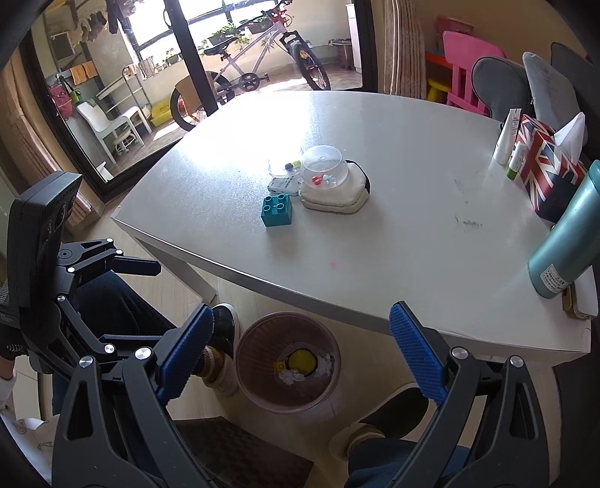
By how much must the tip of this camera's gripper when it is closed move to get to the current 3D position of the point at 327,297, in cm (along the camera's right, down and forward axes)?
(2.5, 1.4, 8.0)

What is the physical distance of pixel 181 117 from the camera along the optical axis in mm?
1379

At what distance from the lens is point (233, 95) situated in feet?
4.493

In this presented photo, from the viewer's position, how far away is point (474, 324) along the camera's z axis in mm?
160

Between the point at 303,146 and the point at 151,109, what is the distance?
9.968 ft

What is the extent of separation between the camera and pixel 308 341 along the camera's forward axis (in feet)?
1.918

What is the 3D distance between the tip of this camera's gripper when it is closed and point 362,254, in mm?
120

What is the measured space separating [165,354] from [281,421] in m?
0.604

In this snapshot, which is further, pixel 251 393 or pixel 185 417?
pixel 185 417

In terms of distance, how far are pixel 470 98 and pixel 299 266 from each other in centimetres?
118.8

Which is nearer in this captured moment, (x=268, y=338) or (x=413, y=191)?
(x=413, y=191)

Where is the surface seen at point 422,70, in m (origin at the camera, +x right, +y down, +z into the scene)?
(0.719, -1.018, 0.923)

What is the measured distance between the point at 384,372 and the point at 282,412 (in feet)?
1.051

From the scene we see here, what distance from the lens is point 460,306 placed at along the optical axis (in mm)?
174

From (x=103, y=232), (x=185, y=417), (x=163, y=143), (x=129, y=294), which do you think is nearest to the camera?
(x=129, y=294)

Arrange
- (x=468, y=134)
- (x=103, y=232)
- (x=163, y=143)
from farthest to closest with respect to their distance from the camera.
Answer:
1. (x=163, y=143)
2. (x=103, y=232)
3. (x=468, y=134)

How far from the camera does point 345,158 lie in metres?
0.327

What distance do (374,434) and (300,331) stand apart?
0.310 metres

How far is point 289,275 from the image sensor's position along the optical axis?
231 mm

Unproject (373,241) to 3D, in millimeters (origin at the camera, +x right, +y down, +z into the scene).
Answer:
(77, -2, 235)

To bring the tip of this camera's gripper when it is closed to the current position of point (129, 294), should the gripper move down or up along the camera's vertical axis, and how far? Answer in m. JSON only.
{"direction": "down", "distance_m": 0.049}

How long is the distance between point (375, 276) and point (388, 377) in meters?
0.467

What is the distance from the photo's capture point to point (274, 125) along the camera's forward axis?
1.432 ft

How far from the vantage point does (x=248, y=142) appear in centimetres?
41.3

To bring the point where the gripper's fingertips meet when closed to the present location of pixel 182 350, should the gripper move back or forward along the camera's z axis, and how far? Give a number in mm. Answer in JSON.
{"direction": "back", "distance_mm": 54}

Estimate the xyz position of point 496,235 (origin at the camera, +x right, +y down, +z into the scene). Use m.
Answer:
(0.238, -0.009, 0.204)

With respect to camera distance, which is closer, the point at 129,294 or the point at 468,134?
the point at 129,294
